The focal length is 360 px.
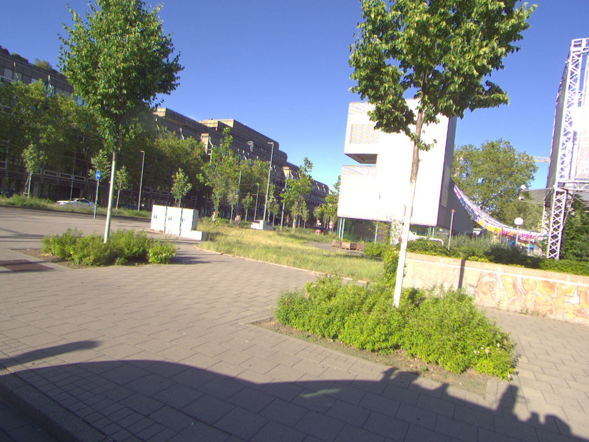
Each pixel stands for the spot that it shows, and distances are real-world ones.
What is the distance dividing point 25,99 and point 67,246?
55.2 meters

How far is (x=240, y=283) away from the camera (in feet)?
24.4

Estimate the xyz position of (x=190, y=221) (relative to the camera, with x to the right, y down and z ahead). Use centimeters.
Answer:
(-537, 1, 1896)

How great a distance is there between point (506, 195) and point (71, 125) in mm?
76210

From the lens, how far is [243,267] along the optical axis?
9.62 meters

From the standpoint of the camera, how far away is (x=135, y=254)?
8639 millimetres

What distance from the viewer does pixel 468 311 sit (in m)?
4.65

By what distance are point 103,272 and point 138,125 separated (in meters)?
3.75

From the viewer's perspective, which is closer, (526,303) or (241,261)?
(526,303)

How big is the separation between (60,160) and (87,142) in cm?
559

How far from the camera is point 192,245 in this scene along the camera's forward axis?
46.8 feet

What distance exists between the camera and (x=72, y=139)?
56293 mm

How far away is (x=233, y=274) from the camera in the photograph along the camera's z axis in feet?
27.3

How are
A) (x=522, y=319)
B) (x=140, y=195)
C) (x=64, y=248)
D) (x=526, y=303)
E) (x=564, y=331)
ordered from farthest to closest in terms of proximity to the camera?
(x=140, y=195) > (x=64, y=248) > (x=526, y=303) > (x=522, y=319) > (x=564, y=331)

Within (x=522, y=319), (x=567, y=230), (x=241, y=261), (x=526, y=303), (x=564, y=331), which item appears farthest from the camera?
(x=567, y=230)

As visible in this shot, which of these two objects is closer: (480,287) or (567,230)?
(480,287)

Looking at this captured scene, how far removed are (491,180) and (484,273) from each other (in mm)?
68156

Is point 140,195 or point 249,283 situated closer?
point 249,283

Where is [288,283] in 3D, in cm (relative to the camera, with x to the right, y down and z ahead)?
(-13, 133, 798)

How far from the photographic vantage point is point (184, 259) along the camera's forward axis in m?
9.82

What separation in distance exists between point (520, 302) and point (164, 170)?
69144mm

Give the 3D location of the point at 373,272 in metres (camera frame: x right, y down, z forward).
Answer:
(2.27, 1.42, 10.26)

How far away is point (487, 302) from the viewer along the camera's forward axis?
788cm
